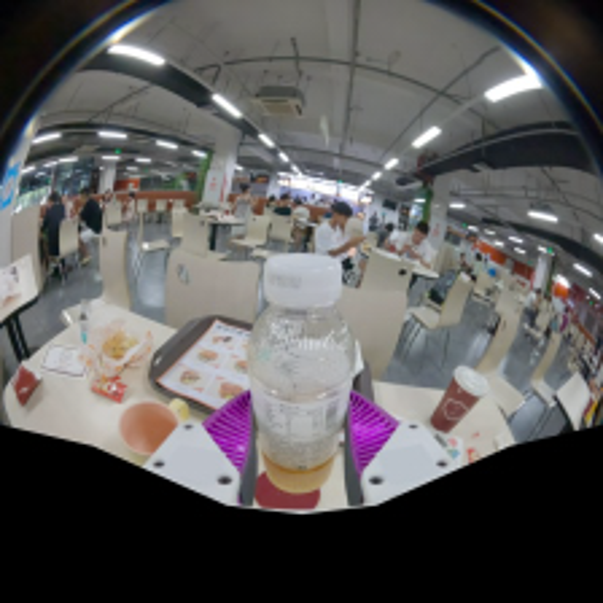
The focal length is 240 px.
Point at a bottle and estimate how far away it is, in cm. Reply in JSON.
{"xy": [302, 353], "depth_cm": 9.3}
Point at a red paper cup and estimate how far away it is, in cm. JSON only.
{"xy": [467, 386], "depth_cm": 32.6}
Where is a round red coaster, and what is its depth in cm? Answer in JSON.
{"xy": [267, 493], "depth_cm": 22.7}
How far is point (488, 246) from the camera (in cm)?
555.9
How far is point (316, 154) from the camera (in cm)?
668.6
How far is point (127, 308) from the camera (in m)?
1.052
